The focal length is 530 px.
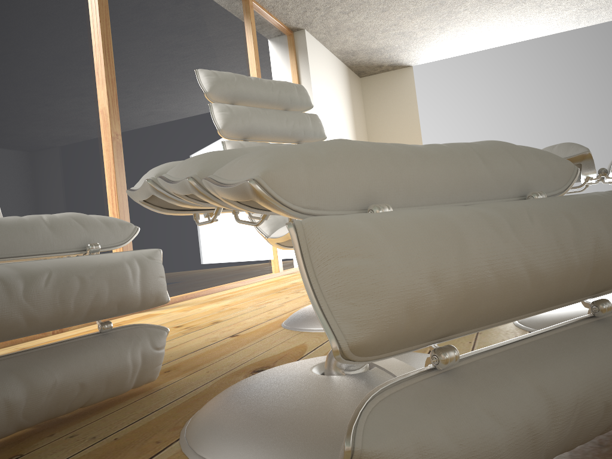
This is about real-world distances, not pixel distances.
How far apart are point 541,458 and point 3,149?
90.6 inches

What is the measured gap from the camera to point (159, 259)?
113 cm

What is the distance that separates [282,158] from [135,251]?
68 cm

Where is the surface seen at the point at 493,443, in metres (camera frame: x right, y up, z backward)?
(0.16, -0.20, -0.46)

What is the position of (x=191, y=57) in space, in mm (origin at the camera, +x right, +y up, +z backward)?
(-789, 1080, -3654)

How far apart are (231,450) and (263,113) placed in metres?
1.52

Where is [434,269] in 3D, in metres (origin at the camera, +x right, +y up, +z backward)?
(0.11, -0.05, -0.45)

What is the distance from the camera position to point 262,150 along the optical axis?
56 cm

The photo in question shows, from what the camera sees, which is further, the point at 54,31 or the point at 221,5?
the point at 221,5

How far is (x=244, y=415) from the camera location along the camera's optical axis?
754mm

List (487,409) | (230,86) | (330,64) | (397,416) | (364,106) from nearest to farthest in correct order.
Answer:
(397,416) < (487,409) < (230,86) < (330,64) < (364,106)

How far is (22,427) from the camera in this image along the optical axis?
0.88 meters

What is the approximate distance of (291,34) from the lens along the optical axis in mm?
5507

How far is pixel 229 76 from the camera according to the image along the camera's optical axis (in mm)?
2033

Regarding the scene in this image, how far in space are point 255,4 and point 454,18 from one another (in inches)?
89.4

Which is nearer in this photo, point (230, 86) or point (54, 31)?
point (230, 86)

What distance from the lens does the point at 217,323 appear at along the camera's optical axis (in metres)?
2.04

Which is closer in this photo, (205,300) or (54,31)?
(54,31)

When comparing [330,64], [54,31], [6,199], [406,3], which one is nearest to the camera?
[6,199]

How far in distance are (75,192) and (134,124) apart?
632 mm

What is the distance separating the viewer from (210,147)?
3731mm

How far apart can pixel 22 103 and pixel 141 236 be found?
93 cm

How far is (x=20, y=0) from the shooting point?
2.37 m
